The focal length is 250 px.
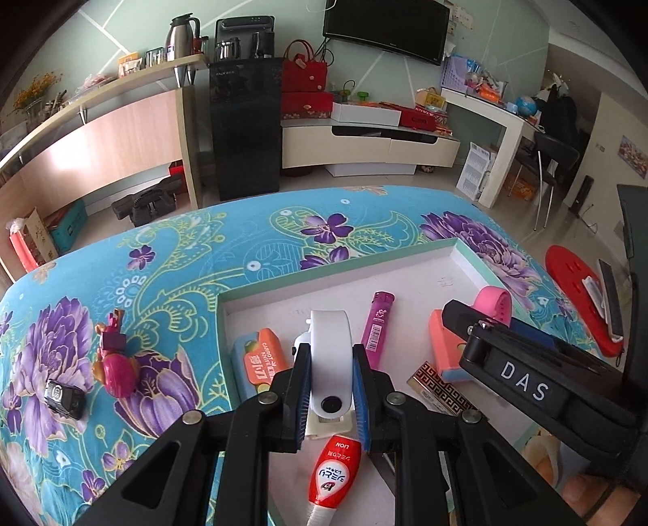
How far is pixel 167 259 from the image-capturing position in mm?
253

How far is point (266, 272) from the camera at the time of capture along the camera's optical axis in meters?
0.259

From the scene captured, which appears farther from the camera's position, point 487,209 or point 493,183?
point 487,209

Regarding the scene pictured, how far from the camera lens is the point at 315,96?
3.516 feet

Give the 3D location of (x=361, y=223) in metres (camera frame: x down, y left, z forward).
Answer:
(-0.085, -0.045, 0.328)

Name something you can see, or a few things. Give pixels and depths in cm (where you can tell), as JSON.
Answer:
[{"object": "box", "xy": [340, 268], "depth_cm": 24.3}, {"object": "white band", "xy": [329, 359]}]

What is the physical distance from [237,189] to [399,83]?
1.378 meters

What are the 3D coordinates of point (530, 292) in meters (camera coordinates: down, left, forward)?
(0.010, -0.289, 0.271)

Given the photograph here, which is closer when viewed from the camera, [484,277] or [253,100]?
[484,277]

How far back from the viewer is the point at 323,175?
1399mm

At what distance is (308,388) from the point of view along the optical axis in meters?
0.096

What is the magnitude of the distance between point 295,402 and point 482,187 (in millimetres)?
1876

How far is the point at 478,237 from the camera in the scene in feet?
1.130

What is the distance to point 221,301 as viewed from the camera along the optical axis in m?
0.206

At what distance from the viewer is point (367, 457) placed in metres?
0.148

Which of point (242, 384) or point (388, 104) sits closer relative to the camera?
point (242, 384)

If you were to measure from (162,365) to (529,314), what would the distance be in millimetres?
420
